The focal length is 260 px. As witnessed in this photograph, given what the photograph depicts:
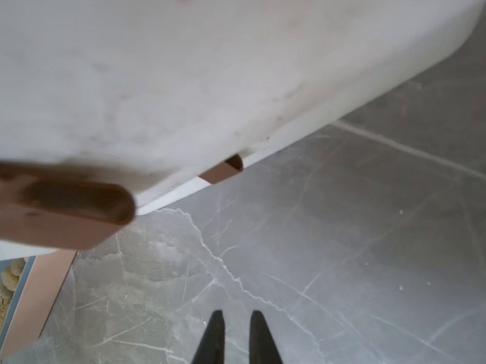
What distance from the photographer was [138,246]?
23.0 centimetres

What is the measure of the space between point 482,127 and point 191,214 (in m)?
0.175

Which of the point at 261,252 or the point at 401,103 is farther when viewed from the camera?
the point at 261,252

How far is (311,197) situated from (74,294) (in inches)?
10.51

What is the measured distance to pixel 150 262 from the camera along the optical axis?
22.1 cm

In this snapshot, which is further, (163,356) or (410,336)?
(163,356)

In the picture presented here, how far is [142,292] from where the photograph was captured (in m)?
0.221

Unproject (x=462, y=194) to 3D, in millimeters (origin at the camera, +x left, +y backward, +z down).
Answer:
(-101, -127, 5)

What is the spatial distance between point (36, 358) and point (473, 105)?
452mm

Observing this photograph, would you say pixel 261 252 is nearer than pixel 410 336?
No

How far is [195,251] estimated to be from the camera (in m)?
0.198

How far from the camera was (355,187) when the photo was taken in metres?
0.149

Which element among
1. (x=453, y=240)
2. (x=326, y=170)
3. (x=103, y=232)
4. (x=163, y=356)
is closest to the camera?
(x=103, y=232)

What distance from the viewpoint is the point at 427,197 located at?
13.3cm

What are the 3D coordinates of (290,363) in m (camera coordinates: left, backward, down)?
(-0.028, -0.158, 0.100)

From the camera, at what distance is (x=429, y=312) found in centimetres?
12.9

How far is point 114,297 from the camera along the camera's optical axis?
239 mm

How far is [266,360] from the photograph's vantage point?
0.071 metres

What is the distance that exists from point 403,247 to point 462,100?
72 millimetres

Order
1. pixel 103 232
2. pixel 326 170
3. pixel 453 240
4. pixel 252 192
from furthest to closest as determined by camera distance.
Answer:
1. pixel 252 192
2. pixel 326 170
3. pixel 453 240
4. pixel 103 232

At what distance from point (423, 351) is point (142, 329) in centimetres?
19.6

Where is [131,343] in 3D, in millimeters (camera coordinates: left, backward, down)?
(97, -224, 130)
